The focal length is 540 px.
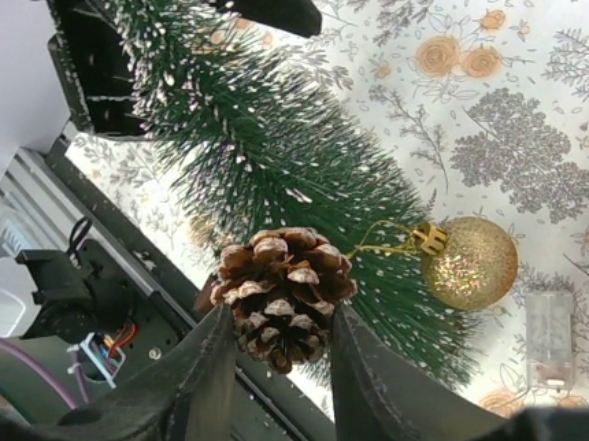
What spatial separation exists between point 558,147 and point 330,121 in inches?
12.92

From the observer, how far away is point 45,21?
27.72 inches

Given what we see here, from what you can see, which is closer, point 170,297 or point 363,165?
point 363,165

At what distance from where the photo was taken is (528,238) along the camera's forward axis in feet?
1.48

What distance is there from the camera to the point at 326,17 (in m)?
0.57

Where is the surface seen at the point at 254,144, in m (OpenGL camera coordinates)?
(-0.014, 0.026, -0.185)

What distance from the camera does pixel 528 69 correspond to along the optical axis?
47.0 cm

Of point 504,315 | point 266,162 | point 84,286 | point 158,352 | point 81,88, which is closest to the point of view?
point 266,162

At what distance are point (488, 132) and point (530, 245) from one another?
4.19 inches

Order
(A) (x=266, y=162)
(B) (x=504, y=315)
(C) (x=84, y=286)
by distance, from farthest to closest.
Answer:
(C) (x=84, y=286) > (B) (x=504, y=315) > (A) (x=266, y=162)

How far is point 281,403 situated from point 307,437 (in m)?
0.04

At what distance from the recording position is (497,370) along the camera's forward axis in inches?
17.50

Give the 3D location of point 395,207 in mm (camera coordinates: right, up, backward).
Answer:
(39, 5, -208)

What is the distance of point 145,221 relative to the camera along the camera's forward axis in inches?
25.46

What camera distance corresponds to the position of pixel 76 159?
721mm

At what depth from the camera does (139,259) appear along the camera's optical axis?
0.65 meters

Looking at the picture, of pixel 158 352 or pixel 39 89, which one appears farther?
pixel 39 89

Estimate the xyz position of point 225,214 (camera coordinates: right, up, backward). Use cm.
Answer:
(-2.5, 0.2, -19.1)

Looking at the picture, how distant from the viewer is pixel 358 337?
0.11 metres

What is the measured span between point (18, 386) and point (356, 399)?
0.75m

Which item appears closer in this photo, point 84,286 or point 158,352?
point 84,286

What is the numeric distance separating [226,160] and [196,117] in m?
0.02
